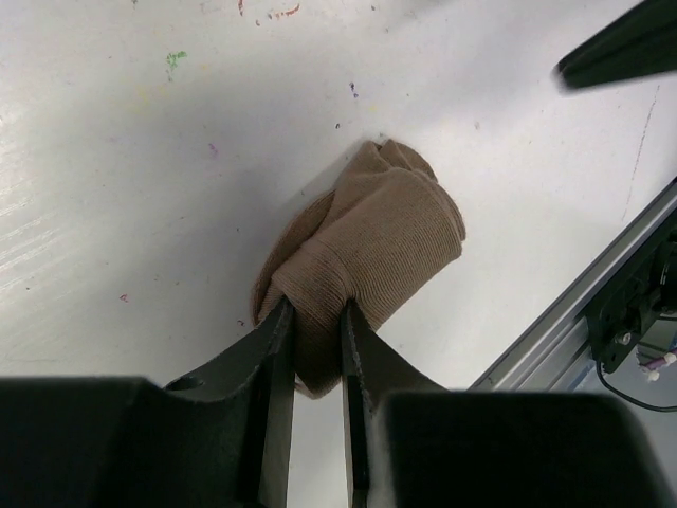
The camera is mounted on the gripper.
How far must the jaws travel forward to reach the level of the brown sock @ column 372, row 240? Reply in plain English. About 1.2 cm along the axis.
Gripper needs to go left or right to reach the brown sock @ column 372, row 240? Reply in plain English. The brown sock @ column 372, row 240? right.
